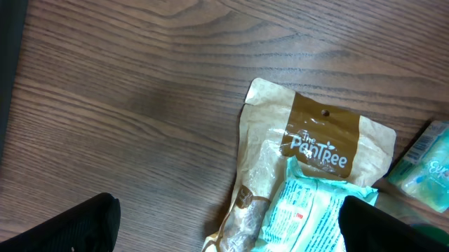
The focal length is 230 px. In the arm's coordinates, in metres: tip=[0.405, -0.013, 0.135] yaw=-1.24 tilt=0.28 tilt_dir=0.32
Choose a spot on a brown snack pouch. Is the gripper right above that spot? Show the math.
Brown snack pouch: at (340, 144)
Going straight down, the gripper lands at: (224, 135)
Error right in the picture ≈ 0.107 m
Error up in the picture ≈ -0.002 m
Picture right, in the arm's axes = (cos(yaw), sin(yaw)) = (cos(-1.24), sin(-1.24)) = (0.325, -0.946)
Picture up, in the arm's axes = (-sin(yaw), cos(yaw)) = (0.946, 0.325)
Move = error right * picture right + error up * picture up = 0.107 * (0.325, -0.946) + (-0.002) * (0.946, 0.325) = (0.033, -0.102) m
Goal = tip + move = (0.405, -0.013) + (0.033, -0.102) = (0.438, -0.115) m
Length of the move = sqrt(0.033^2 + (-0.102)^2) = 0.107 m
Lined up (within 0.02 m)? 0.107 >= 0.02, so no
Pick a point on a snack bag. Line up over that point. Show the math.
Snack bag: at (299, 228)
Going straight down, the gripper lands at: (224, 135)
Error right in the picture ≈ 0.066 m
Error up in the picture ≈ -0.071 m
Picture right, in the arm's axes = (cos(yaw), sin(yaw)) = (cos(-1.24), sin(-1.24)) = (0.325, -0.946)
Picture up, in the arm's axes = (-sin(yaw), cos(yaw)) = (0.946, 0.325)
Move = error right * picture right + error up * picture up = 0.066 * (0.325, -0.946) + (-0.071) * (0.946, 0.325) = (-0.046, -0.086) m
Goal = tip + move = (0.405, -0.013) + (-0.046, -0.086) = (0.359, -0.099) m
Length of the move = sqrt((-0.046)^2 + (-0.086)^2) = 0.098 m
Lined up before the move (within 0.02 m)? 0.098 >= 0.02, so no
